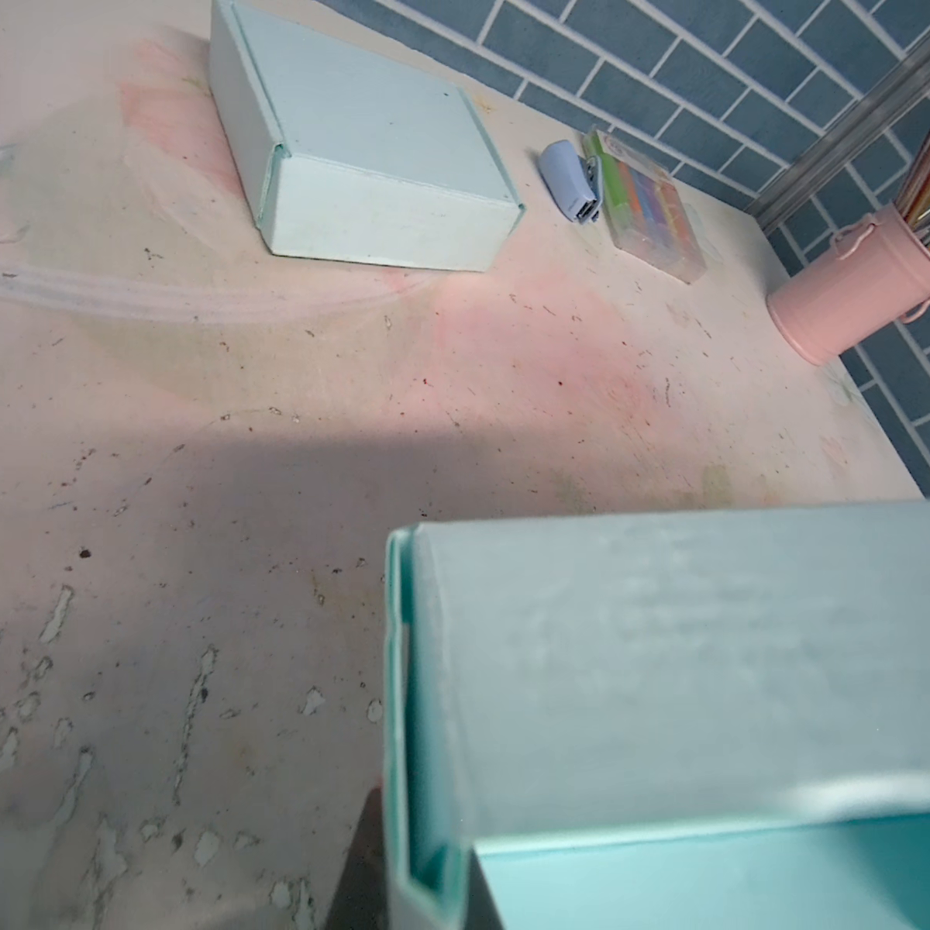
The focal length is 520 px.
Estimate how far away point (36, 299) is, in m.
0.196
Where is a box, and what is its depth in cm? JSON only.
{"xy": [376, 179], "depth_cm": 25.4}
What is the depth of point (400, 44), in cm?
41.9
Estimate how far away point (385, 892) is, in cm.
6.9
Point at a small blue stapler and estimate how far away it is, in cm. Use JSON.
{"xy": [573, 176], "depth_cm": 41.6}
